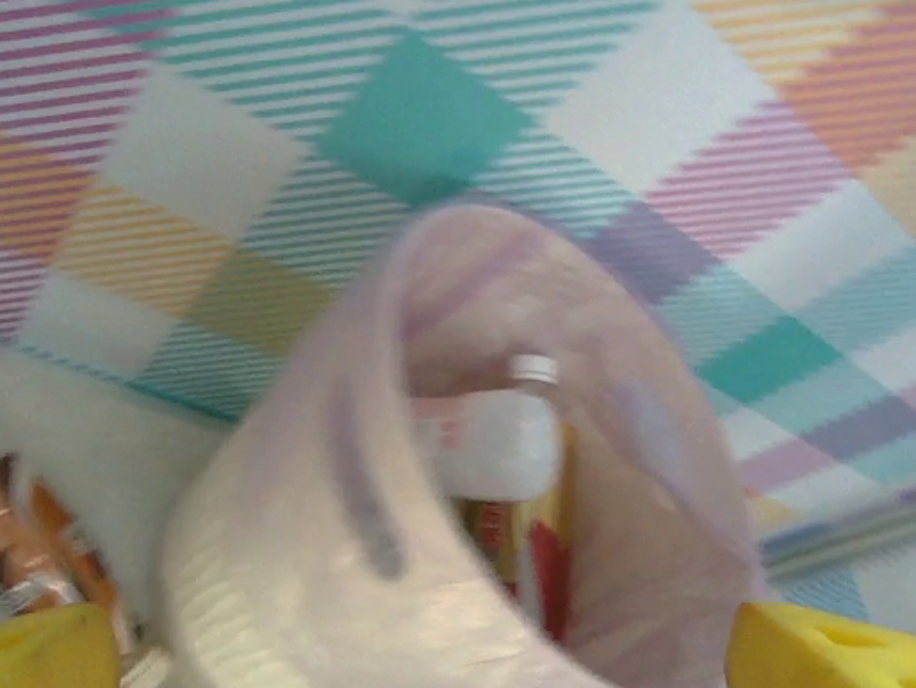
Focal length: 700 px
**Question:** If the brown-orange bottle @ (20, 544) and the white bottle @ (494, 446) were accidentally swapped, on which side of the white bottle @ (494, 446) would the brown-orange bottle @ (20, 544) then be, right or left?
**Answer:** Right.

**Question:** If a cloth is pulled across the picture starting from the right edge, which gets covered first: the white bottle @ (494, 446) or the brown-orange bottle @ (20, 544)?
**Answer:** The white bottle.

